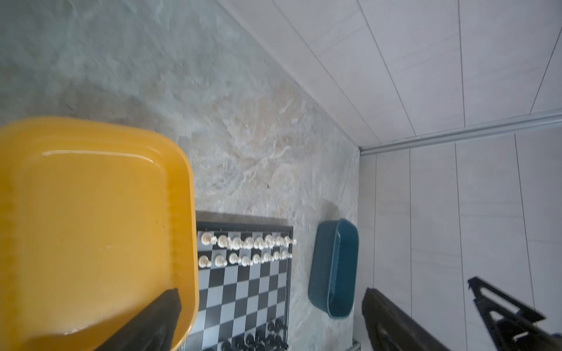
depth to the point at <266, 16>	16.2 in.
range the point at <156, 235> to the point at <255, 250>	6.9 in.
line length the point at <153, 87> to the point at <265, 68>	10.4 in.
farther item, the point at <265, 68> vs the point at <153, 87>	The point at <265, 68>.
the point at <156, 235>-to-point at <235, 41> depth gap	4.7 in.
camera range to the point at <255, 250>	15.1 in.
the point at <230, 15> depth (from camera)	16.0 in.
